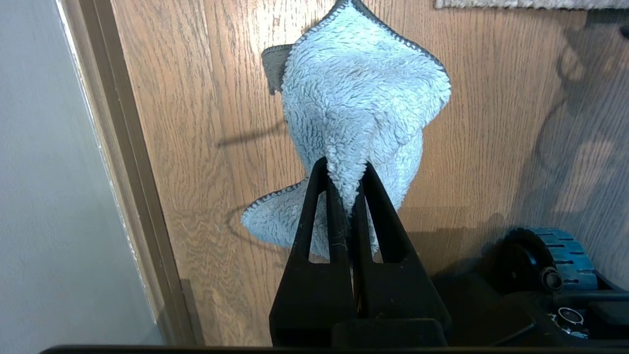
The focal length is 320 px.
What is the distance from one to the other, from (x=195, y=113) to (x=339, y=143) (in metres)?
0.408

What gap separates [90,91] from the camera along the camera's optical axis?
0.384 meters

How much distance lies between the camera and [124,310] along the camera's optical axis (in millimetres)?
463

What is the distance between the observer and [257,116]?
1.549 feet

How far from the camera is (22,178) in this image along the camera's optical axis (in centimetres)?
30.6

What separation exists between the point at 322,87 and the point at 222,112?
0.371 meters

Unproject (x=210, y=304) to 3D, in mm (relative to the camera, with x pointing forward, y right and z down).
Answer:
(627, -210, 240)

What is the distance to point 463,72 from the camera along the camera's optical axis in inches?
17.61

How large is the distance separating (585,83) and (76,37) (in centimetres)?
66.6

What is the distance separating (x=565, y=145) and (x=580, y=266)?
0.184 meters

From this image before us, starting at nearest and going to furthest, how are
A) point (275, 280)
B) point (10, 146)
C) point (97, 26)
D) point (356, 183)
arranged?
point (356, 183) < point (10, 146) < point (97, 26) < point (275, 280)

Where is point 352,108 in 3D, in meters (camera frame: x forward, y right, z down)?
(0.128, 0.014, -0.029)

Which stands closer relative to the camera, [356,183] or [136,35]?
[356,183]

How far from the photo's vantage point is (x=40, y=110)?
324 mm

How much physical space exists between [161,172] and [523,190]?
58.9 cm

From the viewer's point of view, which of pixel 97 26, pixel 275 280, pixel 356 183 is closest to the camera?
pixel 356 183

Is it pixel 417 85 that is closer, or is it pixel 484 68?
pixel 417 85

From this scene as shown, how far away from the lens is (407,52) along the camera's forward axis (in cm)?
15.0

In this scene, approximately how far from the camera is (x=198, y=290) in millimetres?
613

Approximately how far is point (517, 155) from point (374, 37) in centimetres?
45.3

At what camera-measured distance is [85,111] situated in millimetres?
387

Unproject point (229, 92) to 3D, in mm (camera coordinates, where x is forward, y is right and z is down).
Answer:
(458, -126, -129)

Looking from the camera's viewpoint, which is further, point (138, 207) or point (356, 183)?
point (138, 207)
